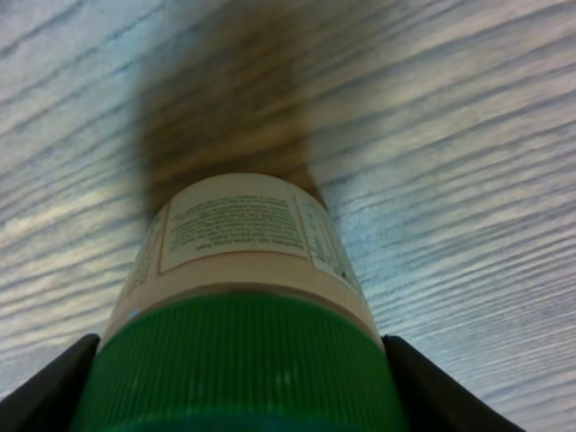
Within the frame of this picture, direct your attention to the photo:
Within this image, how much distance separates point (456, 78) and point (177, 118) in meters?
0.082

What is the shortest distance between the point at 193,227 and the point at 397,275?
0.290 feet

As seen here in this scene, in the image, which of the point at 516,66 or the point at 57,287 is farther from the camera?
the point at 57,287

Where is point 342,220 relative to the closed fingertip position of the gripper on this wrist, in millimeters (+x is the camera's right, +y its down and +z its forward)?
(27, -33, 42)

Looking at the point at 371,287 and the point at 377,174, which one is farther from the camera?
the point at 371,287

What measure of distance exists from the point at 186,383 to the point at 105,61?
0.296 feet

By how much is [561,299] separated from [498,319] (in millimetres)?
24

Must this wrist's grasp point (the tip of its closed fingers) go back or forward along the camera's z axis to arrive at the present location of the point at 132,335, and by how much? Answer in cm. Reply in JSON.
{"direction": "back", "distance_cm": 2.6}

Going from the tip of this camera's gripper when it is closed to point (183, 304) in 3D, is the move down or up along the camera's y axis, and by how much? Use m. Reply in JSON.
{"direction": "up", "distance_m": 0.018}

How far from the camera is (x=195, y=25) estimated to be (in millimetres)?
102

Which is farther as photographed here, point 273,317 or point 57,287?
point 57,287

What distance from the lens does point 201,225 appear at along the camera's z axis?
3.69 inches

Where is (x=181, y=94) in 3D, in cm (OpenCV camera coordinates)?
(-3.1, -3.5, 11.0)

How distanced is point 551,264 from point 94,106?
6.68 inches

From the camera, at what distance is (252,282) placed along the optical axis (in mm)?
74

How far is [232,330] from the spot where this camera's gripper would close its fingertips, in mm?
33

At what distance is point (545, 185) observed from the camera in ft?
0.450

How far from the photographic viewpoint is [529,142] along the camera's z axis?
5.06 inches

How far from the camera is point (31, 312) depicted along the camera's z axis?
0.477ft

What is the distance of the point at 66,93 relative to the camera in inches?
4.21

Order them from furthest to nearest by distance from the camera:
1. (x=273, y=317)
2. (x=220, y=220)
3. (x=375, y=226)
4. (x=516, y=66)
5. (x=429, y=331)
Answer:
(x=429, y=331)
(x=375, y=226)
(x=516, y=66)
(x=220, y=220)
(x=273, y=317)

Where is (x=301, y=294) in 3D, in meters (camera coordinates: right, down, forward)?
(0.002, 0.015, 0.076)

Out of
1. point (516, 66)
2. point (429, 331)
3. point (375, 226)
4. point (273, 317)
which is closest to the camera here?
point (273, 317)

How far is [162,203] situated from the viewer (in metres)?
0.127

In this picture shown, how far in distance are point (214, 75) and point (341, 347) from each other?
0.080m

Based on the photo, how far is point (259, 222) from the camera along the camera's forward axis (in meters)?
0.093

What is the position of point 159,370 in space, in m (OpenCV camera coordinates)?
(-0.020, 0.024, 0.060)
